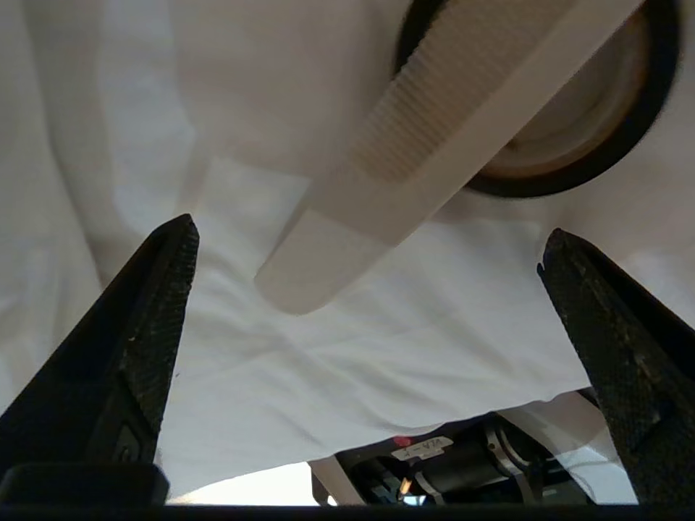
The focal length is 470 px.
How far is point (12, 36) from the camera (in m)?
0.102
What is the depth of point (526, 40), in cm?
9.1
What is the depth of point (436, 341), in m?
0.173
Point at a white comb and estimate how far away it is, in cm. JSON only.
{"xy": [502, 51], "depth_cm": 9.3}
